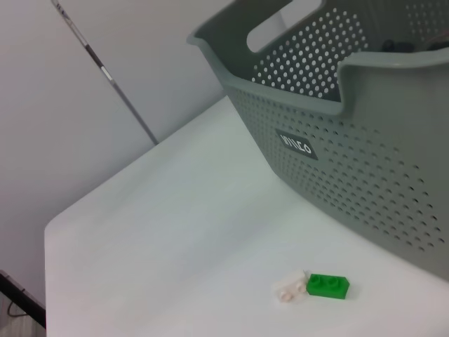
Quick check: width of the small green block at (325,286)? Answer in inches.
0.6 inches
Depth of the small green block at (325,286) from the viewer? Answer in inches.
13.7 inches
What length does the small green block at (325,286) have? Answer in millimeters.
32 millimeters
